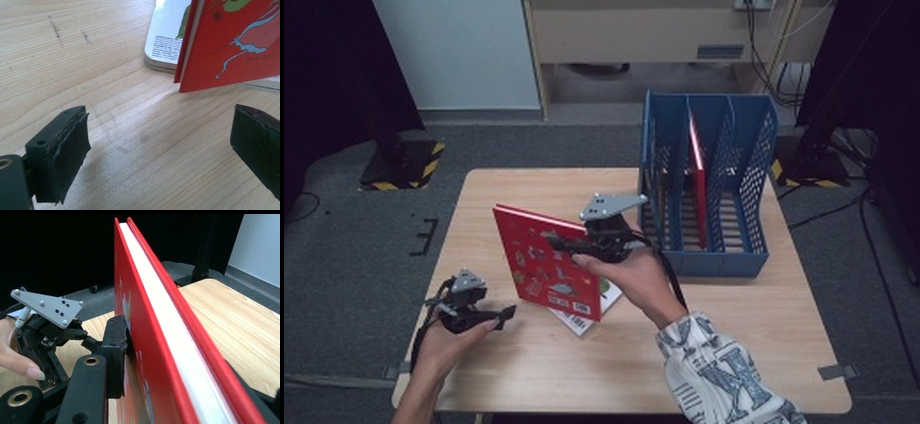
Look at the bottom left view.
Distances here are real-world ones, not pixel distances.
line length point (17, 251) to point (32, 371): 3.5 ft
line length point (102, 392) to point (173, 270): 6.2 ft
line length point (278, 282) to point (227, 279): 1.2 ft
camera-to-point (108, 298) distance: 5.1 ft
